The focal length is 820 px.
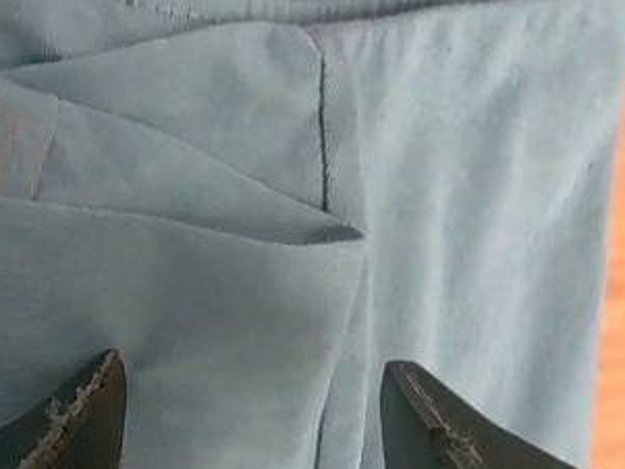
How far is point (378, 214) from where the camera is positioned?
0.186 m

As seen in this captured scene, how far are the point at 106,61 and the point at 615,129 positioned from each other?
0.479ft

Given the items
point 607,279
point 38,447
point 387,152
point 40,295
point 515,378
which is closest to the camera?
point 38,447

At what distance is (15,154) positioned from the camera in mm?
140

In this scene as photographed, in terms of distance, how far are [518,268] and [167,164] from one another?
0.104 meters

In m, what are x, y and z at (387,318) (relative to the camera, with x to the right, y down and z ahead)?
(0.017, 0.019, 0.188)

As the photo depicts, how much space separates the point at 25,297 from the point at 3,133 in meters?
0.029

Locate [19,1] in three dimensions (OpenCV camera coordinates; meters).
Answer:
(-0.051, -0.041, 0.142)

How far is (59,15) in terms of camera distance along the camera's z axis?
5.76 inches

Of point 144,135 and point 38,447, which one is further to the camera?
point 144,135

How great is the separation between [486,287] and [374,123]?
0.182 feet

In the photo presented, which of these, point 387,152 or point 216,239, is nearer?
point 216,239

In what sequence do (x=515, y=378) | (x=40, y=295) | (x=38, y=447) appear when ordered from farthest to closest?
(x=515, y=378)
(x=40, y=295)
(x=38, y=447)

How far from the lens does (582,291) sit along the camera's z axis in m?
0.228

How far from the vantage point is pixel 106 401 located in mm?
125

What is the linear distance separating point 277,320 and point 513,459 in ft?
0.243

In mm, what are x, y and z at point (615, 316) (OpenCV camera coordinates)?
(91, 25, 248)

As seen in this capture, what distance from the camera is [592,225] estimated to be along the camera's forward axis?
23.0cm

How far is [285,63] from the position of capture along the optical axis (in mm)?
170

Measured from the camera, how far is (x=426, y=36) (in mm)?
189

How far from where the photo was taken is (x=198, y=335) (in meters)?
0.156

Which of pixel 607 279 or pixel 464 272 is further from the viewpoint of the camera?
pixel 607 279

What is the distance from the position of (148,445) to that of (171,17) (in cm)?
8.3
